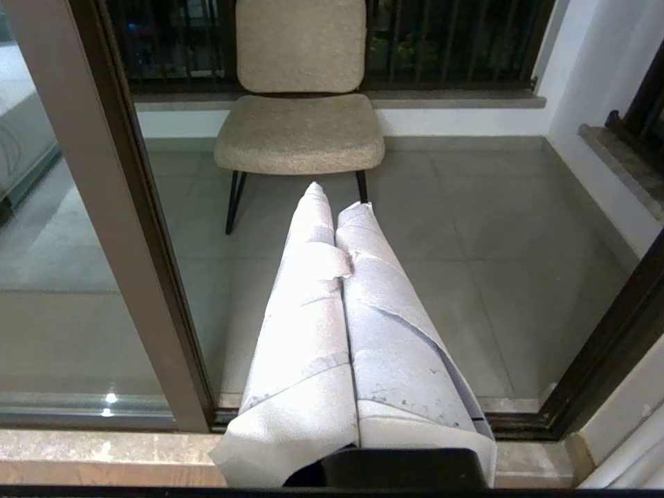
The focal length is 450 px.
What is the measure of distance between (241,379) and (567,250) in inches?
52.71

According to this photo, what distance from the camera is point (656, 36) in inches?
64.08

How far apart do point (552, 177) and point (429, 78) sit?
751 millimetres

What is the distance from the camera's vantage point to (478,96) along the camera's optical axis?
2207 mm

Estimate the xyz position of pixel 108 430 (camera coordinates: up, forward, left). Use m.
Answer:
(-0.504, 1.164, 0.619)

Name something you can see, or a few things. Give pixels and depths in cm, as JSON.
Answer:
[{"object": "chair", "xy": [299, 103], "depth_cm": 191.5}]

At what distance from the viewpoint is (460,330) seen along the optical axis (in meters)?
1.531

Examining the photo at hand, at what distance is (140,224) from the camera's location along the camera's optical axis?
699 mm

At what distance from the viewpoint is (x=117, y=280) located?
781 mm

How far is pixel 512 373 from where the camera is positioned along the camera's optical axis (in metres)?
1.419

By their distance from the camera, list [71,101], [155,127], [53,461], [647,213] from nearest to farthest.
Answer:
[71,101]
[53,461]
[647,213]
[155,127]

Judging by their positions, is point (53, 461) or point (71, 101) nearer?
point (71, 101)

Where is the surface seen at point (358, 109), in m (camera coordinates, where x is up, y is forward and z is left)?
(0.571, 1.861, -0.106)

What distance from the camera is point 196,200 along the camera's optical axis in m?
2.000

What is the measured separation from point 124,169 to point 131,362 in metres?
0.553

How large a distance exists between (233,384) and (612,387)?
3.210ft

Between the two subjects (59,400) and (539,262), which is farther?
(539,262)

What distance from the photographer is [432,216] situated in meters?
1.950
